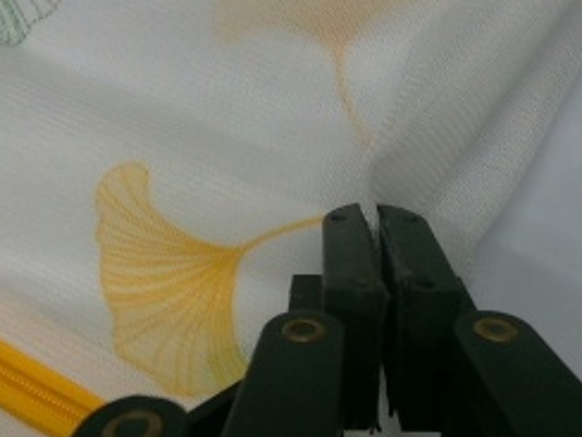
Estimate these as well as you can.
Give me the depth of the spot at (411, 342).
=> Close to 7.6 centimeters.
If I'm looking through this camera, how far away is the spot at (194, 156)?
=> The depth is 15.4 centimeters.
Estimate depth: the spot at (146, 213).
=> About 15.4 centimeters from the camera.
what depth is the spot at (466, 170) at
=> Looks like 12.2 centimeters.
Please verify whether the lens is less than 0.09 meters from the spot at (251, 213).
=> No.
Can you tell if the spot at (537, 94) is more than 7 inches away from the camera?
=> No.
